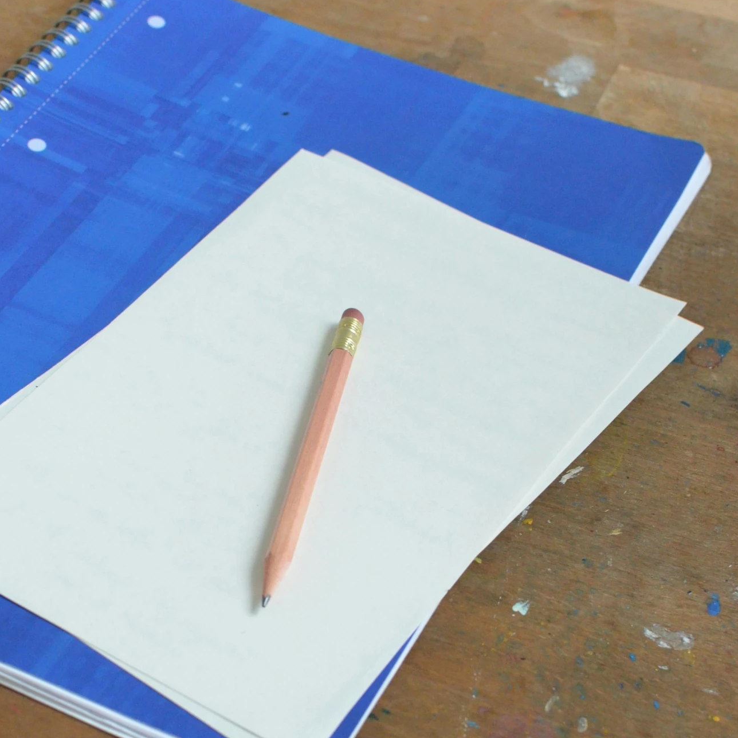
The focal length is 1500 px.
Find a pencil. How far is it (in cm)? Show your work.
Position in the image: (311, 452)
Edges: (265, 604), (354, 312)
Size in the image = √((354 − 265)² + (604 − 312)²) = 305 px
True size ≈ 8.9 cm
Distance = focal length × true size / size in the image = 1500 × 8.9 / 305 = 43.8 cm
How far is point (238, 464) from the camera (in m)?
0.443
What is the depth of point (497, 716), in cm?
40.9
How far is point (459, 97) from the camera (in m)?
0.563
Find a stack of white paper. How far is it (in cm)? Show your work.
Position in the image: (231, 415)
Edges: (2, 591), (616, 279)
Size in the image = √((616 − 2)² + (591 − 279)²) = 689 px
True size ≈ 20.7 cm
Distance = focal length × true size / size in the image = 1500 × 20.7 / 689 = 45.1 cm
